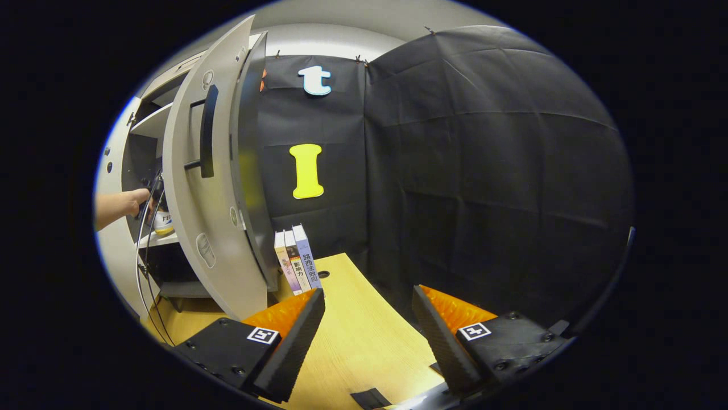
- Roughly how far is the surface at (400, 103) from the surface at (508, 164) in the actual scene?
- 59.5 cm
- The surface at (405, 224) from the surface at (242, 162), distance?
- 75.5 cm
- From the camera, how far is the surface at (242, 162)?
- 36.3 cm
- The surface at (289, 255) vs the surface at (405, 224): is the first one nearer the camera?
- yes
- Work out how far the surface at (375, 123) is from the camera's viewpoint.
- 90.7 cm
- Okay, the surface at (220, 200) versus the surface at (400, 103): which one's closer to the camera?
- the surface at (220, 200)
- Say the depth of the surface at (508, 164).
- 43.3 cm
